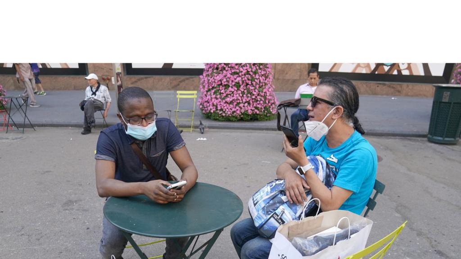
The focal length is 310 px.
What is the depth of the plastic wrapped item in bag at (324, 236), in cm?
152.4
